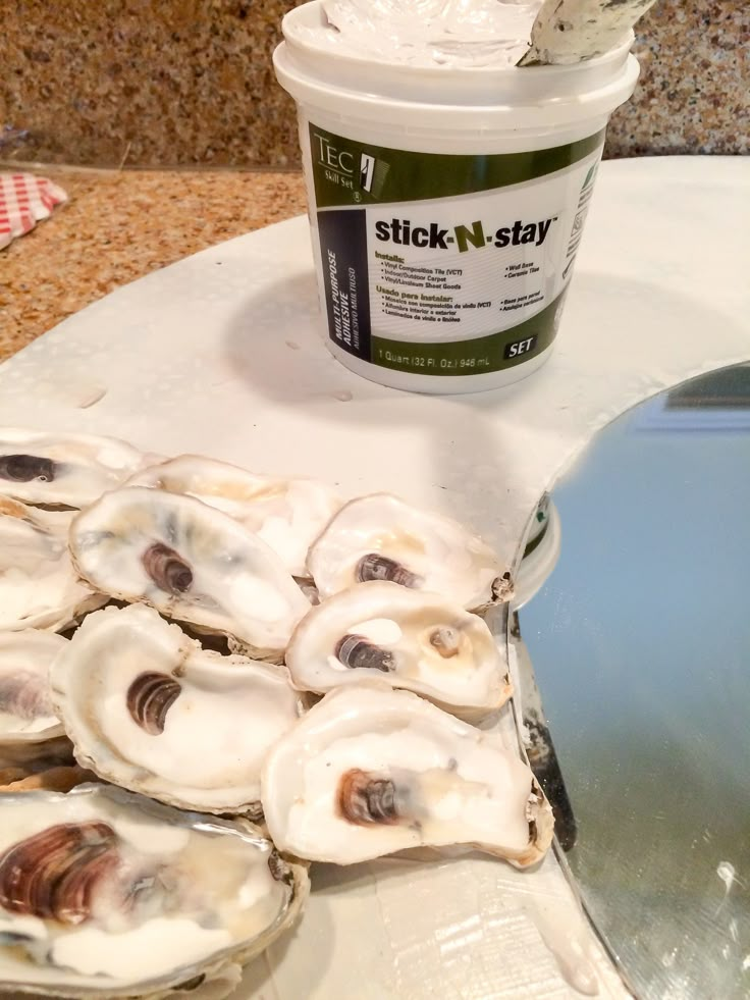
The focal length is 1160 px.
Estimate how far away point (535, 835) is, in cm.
32.7
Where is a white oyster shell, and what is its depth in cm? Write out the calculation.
Pixel: (398, 783)
Endpoints: (266, 767), (547, 803)
Apparent size = √((547 - 266)² + (803 - 767)²) = 283 px
Actual size ≈ 8.0 cm
Distance = focal length · actual size / apparent size = 1160 · 8.0 / 283 = 32.8 cm
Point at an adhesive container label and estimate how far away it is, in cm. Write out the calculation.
Pixel: (447, 251)
Endpoints: (321, 261), (580, 239)
Apparent size = √((580 - 321)² + (261 - 239)²) = 260 px
Actual size ≈ 9.7 cm
Distance = focal length · actual size / apparent size = 1160 · 9.7 / 260 = 43.3 cm
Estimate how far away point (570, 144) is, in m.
0.407
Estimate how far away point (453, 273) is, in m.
0.430
